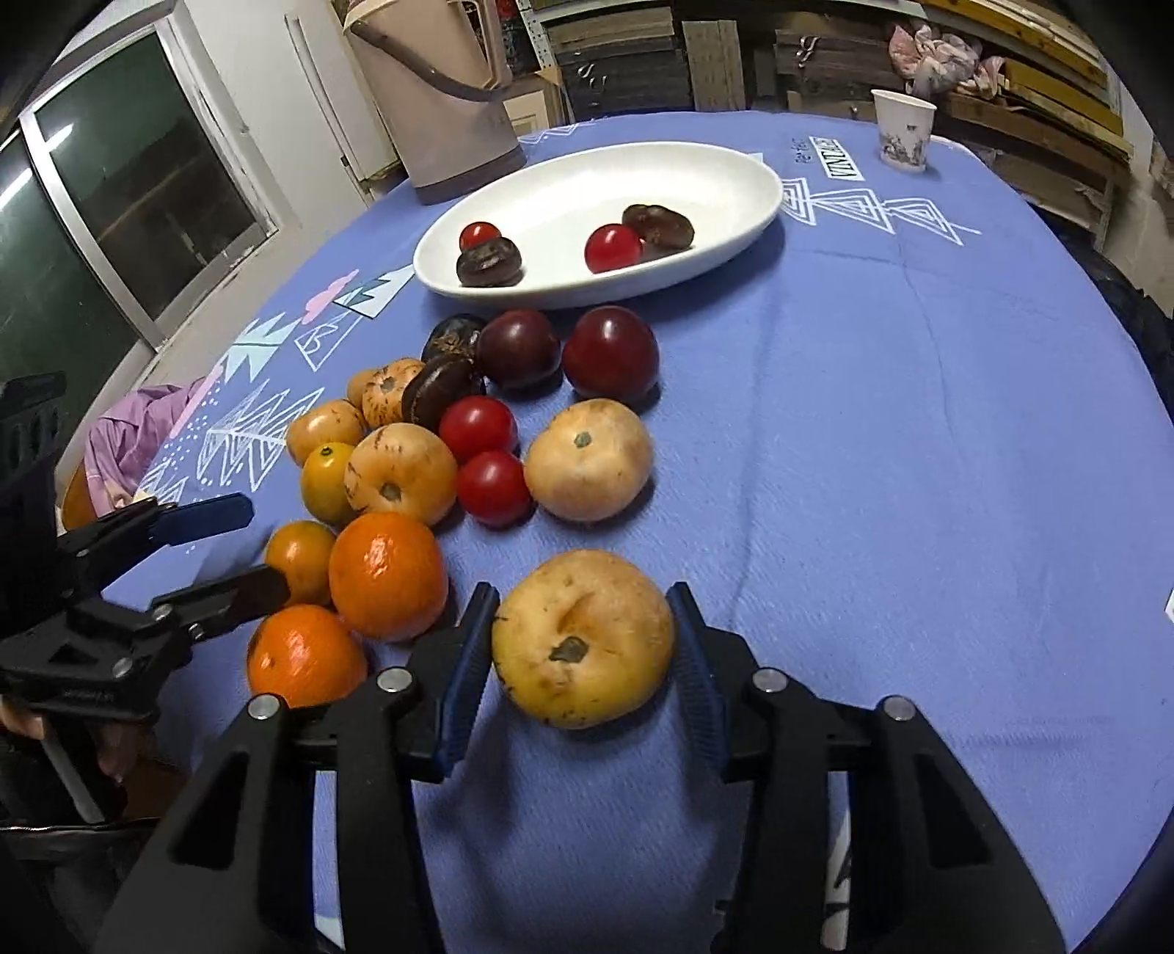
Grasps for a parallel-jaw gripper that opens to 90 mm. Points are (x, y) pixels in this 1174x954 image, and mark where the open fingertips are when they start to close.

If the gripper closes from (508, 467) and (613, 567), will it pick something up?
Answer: No

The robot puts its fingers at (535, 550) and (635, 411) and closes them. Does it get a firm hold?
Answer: Yes

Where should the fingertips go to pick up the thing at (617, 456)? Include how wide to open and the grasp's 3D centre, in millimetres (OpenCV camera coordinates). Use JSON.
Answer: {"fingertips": [[542, 561], [636, 407]], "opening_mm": 73, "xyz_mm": [5, -2, 164]}

